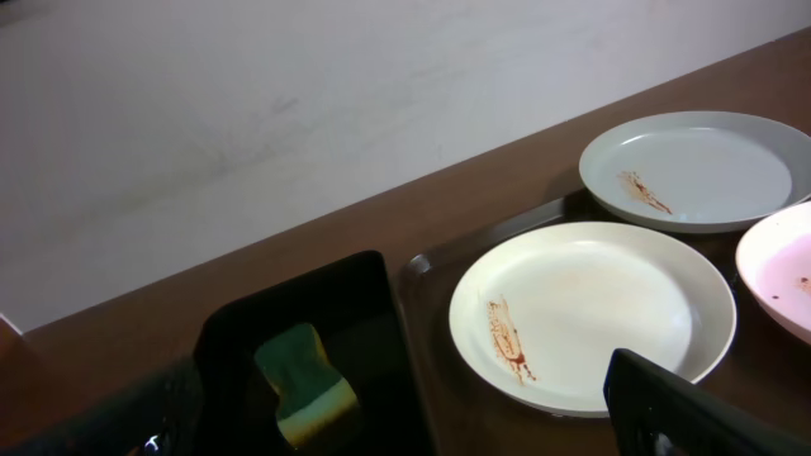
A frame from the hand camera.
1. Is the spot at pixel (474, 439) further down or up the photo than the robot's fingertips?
down
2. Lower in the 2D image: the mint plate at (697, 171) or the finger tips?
the finger tips
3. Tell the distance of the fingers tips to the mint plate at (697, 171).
42.1 cm
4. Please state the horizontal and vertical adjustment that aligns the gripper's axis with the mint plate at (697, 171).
right 28.2 cm / down 5.1 cm
